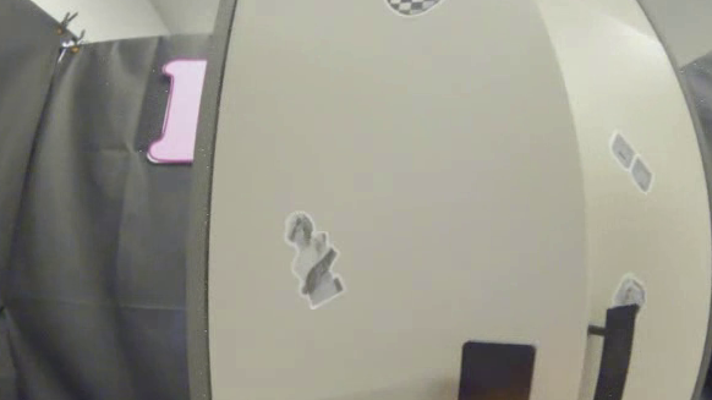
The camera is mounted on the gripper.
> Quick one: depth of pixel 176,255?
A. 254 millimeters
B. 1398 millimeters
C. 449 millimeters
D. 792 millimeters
D
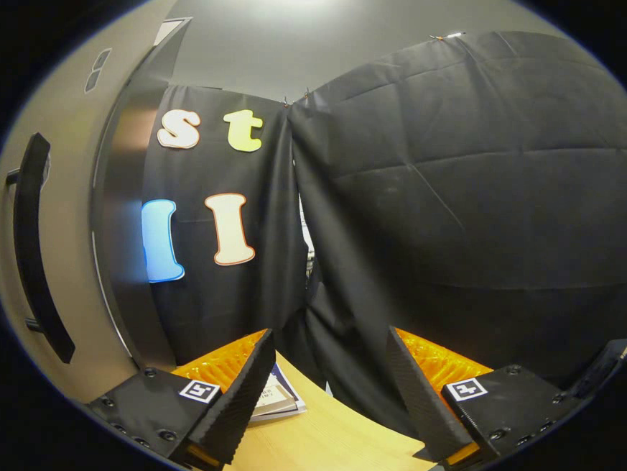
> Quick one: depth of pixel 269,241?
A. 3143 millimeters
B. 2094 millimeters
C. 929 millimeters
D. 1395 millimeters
C
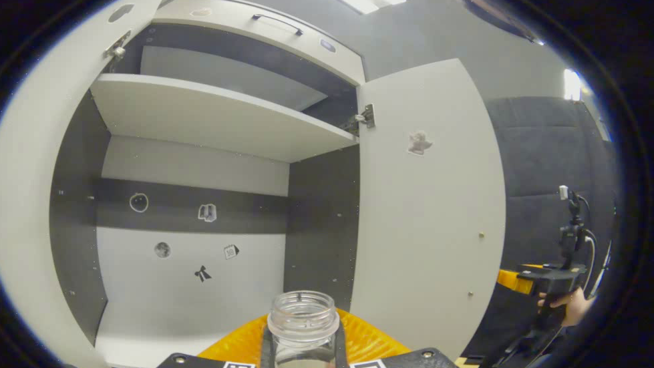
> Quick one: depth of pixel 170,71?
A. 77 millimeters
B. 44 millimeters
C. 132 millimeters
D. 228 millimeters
D
